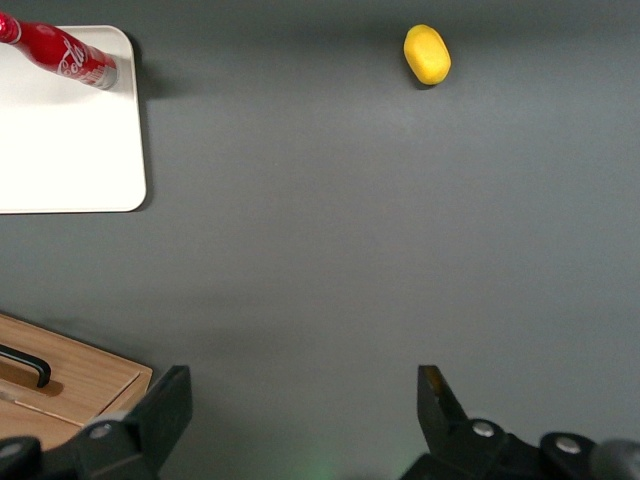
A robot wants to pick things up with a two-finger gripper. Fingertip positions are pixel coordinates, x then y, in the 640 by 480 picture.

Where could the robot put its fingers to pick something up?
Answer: [[407, 82], [440, 31]]

